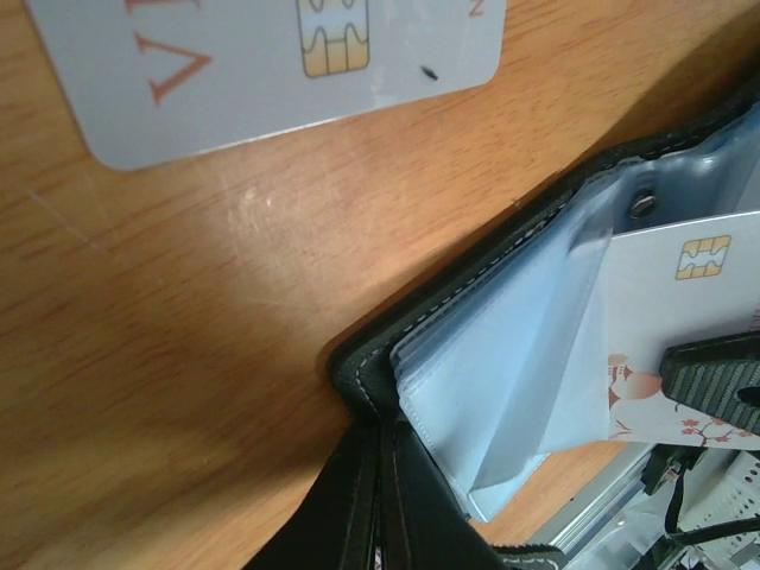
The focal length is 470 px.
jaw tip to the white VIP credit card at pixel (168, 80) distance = 7.6 centimeters
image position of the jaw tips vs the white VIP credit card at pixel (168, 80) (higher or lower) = lower
